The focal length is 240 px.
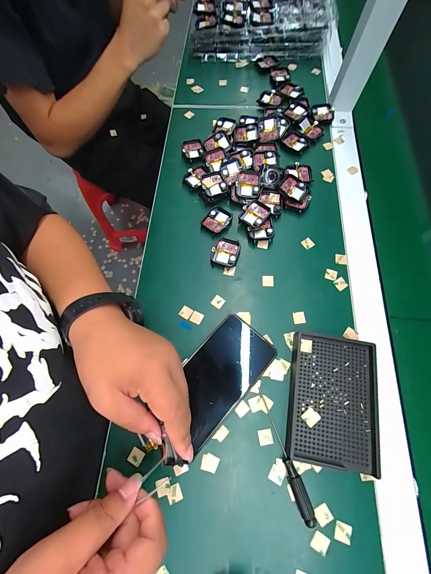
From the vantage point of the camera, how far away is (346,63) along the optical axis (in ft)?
1.333

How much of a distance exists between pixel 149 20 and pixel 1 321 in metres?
0.562

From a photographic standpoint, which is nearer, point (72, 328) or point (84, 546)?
point (84, 546)

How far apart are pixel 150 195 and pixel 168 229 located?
1.458ft

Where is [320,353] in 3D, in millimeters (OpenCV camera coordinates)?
(127, 81, 295)

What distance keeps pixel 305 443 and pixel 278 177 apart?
0.362 metres

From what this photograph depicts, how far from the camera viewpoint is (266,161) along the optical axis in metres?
0.394

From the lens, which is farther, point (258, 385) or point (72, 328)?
point (258, 385)

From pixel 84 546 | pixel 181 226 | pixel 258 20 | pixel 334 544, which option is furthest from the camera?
pixel 258 20

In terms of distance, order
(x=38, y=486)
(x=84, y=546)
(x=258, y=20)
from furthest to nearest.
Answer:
(x=258, y=20) → (x=38, y=486) → (x=84, y=546)

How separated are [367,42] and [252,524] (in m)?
0.649

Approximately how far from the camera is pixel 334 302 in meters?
0.331

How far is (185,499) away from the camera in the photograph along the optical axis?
0.262 metres

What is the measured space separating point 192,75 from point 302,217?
395mm

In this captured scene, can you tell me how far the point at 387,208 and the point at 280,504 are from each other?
0.913m

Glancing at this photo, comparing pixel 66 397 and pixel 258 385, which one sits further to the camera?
pixel 258 385

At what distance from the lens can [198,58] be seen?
0.528m

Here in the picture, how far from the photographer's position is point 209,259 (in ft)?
1.162

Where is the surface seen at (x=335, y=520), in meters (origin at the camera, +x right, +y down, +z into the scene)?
(0.124, 0.241, 0.251)

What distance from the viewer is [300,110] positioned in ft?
1.439

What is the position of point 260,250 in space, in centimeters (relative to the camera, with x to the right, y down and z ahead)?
(6.8, -5.5, 36.8)

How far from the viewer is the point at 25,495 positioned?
0.644 feet

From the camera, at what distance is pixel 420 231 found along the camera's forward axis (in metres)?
0.821
